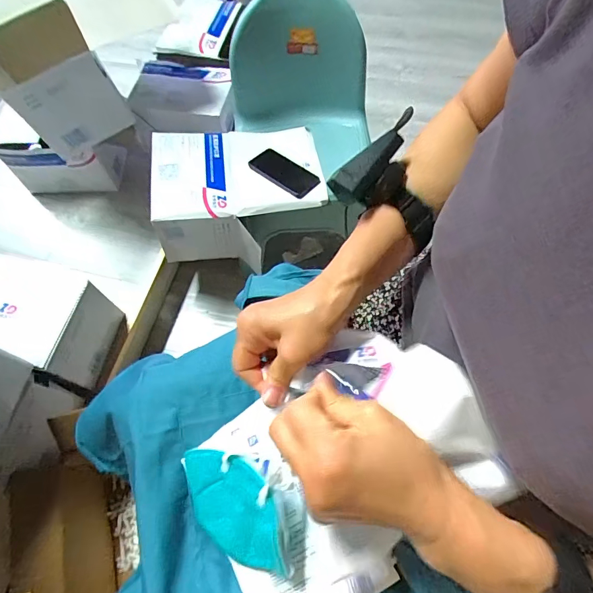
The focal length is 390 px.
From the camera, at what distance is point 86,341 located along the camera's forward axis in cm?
79.1

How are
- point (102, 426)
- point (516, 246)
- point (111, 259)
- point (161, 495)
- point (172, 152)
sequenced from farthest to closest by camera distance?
point (111, 259), point (172, 152), point (102, 426), point (161, 495), point (516, 246)

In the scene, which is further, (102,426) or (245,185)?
(245,185)

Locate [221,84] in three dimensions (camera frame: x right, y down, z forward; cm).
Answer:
(-18.3, -52.0, 96.1)

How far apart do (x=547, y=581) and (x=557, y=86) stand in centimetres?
25.9

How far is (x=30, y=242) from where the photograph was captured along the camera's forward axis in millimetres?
973

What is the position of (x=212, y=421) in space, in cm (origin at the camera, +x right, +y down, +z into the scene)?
(-9.4, 14.1, 44.3)

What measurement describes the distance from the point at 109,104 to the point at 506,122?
33.71 inches

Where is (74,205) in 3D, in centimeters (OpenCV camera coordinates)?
(-57.0, -23.5, 100.7)

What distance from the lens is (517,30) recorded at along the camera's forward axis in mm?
243

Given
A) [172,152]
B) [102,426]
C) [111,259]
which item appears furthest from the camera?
[111,259]

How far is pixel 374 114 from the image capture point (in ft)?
4.259

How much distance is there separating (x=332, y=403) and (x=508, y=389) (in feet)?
0.377

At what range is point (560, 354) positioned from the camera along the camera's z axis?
18.8 centimetres

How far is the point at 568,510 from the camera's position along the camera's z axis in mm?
200

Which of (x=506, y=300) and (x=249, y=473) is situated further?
(x=249, y=473)

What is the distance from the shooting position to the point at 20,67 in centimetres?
82.7

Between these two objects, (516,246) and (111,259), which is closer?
(516,246)

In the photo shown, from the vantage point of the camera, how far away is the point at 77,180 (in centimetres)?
98.9

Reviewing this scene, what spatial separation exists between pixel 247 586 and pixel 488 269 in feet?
1.170

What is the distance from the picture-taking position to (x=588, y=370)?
0.177 metres

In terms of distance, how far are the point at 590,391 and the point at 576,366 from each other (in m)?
0.012

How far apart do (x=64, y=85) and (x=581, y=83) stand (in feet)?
2.770
